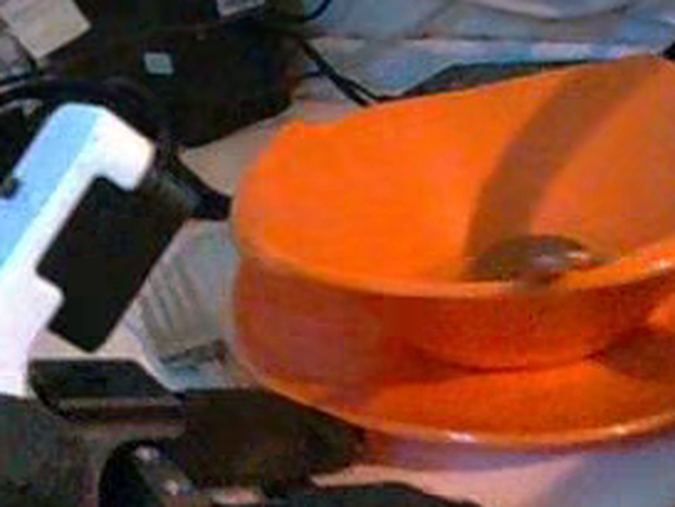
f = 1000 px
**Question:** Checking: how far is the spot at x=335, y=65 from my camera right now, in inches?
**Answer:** Roughly 26.0 in from the viewpoint.

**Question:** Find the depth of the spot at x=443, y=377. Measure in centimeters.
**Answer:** 31.5 cm.

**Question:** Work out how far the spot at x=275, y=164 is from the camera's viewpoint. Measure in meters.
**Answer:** Somewhere near 0.380 m.

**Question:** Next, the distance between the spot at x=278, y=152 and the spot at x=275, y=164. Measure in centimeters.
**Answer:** Estimated: 0.7 cm.

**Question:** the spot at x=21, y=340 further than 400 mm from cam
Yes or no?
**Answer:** No.

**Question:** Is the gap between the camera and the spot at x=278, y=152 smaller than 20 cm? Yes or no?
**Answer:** No.

